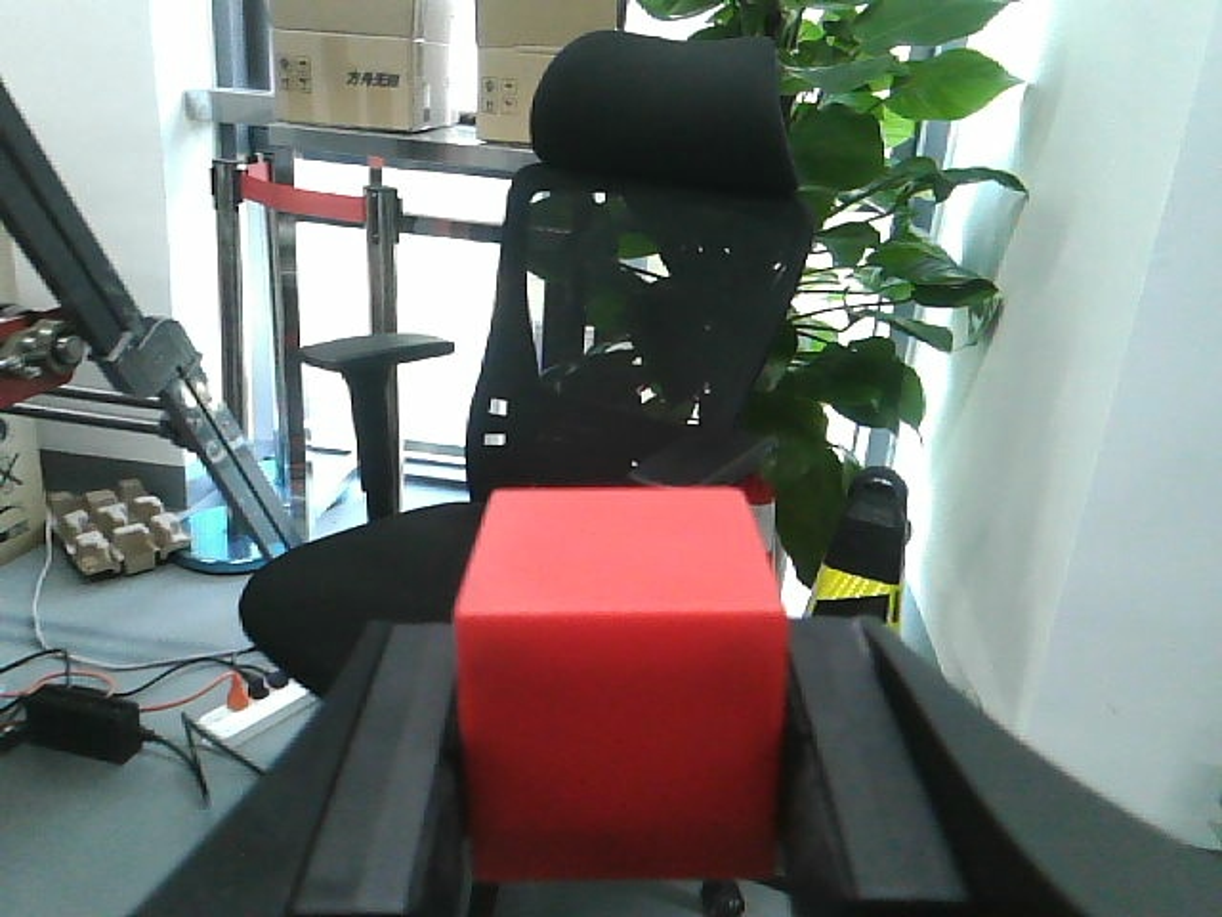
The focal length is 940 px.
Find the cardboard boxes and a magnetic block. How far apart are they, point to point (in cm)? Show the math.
Cardboard boxes: at (354, 73), depth: about 168.4 cm
Magnetic block: at (623, 669), depth: about 8.5 cm
Offset across the image: about 79.4 cm
Depth offset = 168.4 - 8.5 = 159.9 cm
Distance = sqrt(offset across the image^2 + depth offset^2) = sqrt(79.4^2 + 159.9^2) = 178.5 cm
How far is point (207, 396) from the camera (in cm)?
137.4
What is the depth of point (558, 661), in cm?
8.5
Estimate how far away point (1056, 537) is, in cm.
125.9
